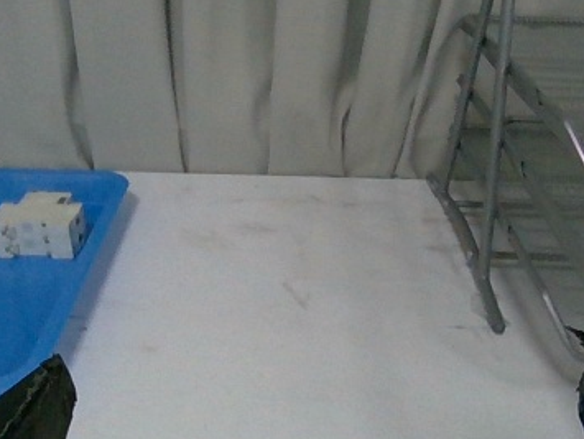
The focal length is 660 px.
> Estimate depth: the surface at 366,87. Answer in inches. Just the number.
27.3
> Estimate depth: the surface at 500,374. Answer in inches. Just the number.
19.1
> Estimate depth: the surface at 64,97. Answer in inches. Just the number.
27.1
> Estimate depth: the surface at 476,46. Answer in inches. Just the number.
23.6
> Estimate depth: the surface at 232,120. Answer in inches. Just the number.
28.0
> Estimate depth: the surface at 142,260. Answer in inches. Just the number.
23.5
